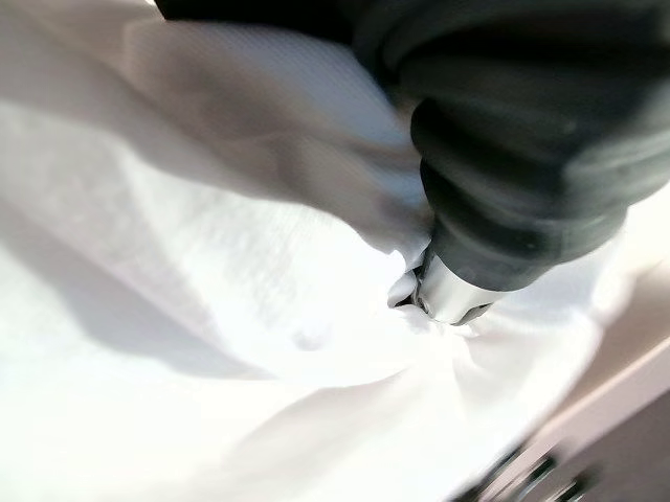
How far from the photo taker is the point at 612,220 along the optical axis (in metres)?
0.075

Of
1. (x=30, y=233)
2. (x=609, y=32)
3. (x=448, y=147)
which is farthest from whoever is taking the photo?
(x=30, y=233)

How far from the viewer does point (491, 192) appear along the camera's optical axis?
0.223 feet

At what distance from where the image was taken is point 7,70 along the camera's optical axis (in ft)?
0.294

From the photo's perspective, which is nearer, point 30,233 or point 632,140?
point 632,140

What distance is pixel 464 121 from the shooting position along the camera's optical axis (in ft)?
0.201

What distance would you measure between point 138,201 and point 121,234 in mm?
12

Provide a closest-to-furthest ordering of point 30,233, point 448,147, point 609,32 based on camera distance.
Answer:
1. point 609,32
2. point 448,147
3. point 30,233

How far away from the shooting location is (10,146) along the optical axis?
3.60 inches

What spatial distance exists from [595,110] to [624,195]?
0.090 feet

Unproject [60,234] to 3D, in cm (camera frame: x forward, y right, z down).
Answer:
(10.1, -8.6, -1.1)

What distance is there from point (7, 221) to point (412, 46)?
0.120 metres

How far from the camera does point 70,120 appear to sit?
95 mm

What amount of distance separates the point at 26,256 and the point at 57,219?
0.052ft

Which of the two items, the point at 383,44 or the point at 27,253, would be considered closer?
the point at 383,44

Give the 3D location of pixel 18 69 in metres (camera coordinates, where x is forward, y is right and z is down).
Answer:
(0.090, -0.091, -0.056)

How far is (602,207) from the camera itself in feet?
0.225

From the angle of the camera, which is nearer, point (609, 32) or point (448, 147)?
point (609, 32)

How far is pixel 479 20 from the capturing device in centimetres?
4.7

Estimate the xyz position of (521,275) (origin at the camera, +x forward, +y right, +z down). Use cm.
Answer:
(8.2, 4.4, 0.1)

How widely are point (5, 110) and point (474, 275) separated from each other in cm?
13.3

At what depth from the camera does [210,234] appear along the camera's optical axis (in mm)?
97
